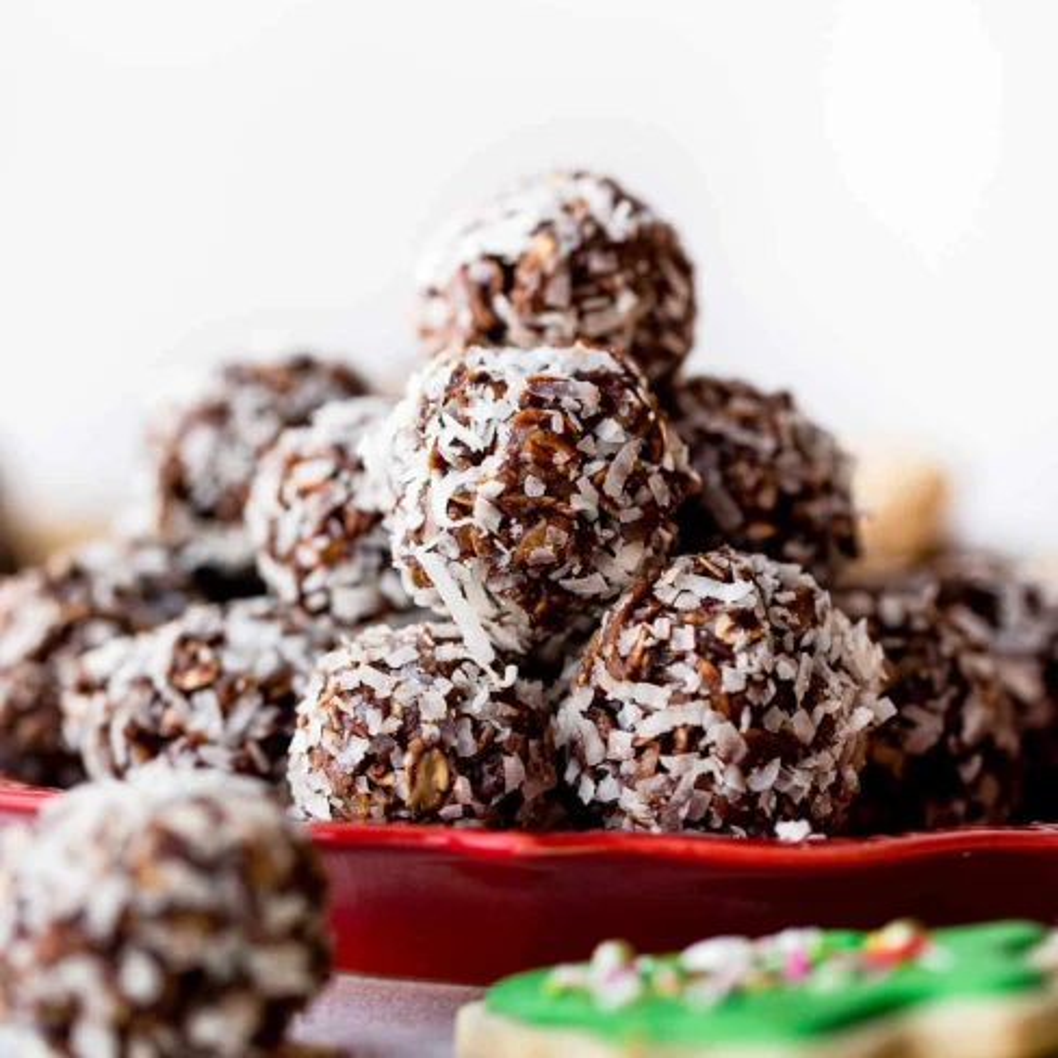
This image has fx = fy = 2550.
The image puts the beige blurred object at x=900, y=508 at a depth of 0.450 m.
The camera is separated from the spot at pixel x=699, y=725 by 0.259 m.
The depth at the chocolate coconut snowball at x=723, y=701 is 0.259 m.
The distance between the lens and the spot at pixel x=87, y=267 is 0.572 m.
